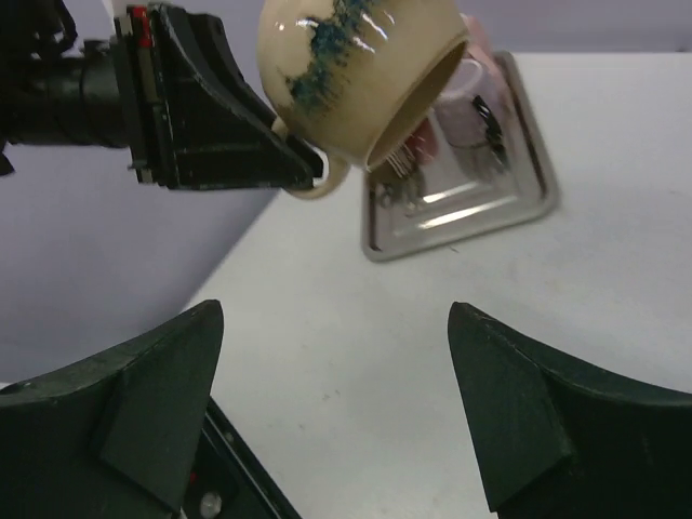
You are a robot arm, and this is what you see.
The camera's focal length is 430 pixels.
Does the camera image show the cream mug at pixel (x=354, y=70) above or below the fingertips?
above
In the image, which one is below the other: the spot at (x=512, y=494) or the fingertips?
the spot at (x=512, y=494)
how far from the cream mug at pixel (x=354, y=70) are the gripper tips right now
4.3 inches
